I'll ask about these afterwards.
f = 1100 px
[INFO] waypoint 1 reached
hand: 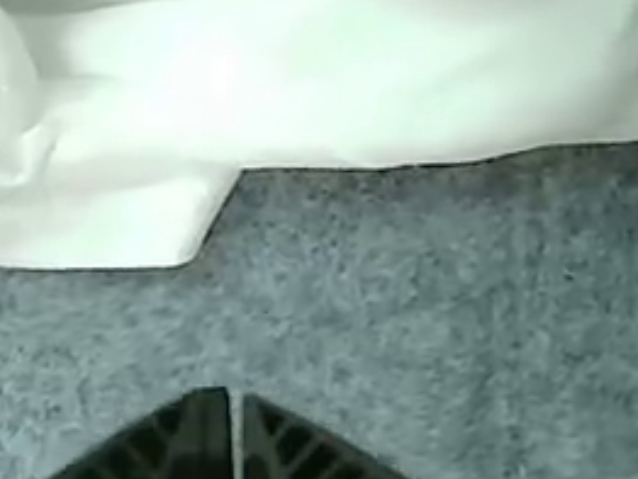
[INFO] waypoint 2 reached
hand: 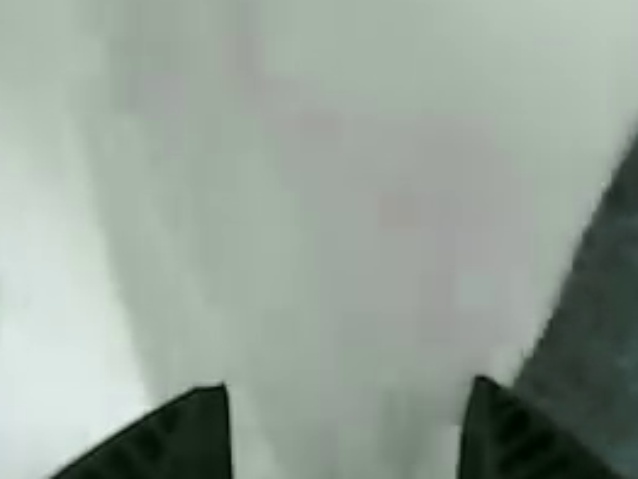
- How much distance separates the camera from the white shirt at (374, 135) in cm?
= 15.8
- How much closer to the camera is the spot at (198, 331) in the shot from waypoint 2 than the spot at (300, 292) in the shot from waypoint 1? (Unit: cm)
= 5.6
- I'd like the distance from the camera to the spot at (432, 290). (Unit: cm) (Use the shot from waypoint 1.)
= 21.8
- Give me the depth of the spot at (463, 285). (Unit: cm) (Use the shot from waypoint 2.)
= 16.4
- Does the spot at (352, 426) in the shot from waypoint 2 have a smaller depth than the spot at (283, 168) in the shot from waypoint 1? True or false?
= True.
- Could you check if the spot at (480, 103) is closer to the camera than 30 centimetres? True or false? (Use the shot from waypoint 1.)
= True.
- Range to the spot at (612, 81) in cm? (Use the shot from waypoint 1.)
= 18.7
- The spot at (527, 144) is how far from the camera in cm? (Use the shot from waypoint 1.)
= 19.6
